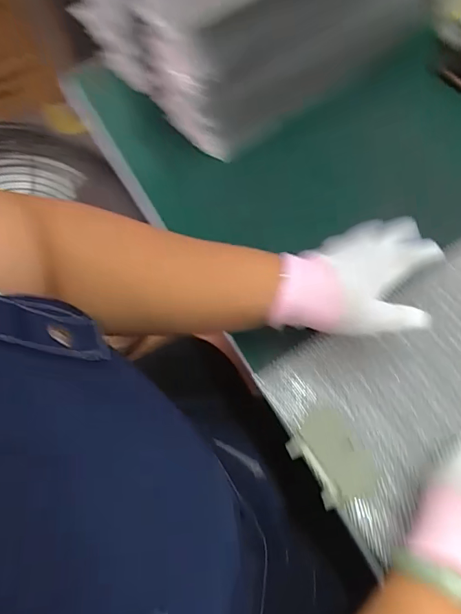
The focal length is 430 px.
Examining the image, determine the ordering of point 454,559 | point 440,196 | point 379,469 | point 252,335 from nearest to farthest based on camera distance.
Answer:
point 454,559
point 379,469
point 252,335
point 440,196

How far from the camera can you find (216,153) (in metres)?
0.546

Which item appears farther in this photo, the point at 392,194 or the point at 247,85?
the point at 392,194

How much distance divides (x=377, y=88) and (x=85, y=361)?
0.534 meters

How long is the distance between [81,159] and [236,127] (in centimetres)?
40.3

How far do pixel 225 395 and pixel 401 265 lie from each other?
0.266 meters

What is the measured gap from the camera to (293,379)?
1.291ft

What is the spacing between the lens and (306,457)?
0.359 m

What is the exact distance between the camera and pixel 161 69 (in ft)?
1.655

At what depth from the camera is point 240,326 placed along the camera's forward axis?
1.220 ft

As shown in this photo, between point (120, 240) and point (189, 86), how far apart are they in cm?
22.5

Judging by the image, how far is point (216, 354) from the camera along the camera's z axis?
1.849ft

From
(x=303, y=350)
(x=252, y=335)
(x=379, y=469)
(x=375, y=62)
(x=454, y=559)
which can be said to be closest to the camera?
(x=454, y=559)

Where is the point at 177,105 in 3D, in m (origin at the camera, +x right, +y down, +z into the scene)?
(-0.052, -0.220, 0.546)

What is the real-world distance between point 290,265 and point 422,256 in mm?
124

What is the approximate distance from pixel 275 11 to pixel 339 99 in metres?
0.133

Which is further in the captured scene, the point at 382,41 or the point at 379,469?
the point at 382,41

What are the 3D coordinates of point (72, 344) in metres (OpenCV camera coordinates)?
(-0.088, 0.026, 0.265)

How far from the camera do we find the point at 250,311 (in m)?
0.353

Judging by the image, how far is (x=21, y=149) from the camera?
87.6 cm

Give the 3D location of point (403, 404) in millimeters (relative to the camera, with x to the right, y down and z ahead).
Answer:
(164, 93, 374)

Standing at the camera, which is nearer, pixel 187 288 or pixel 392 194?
pixel 187 288

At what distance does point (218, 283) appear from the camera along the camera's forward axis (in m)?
0.352
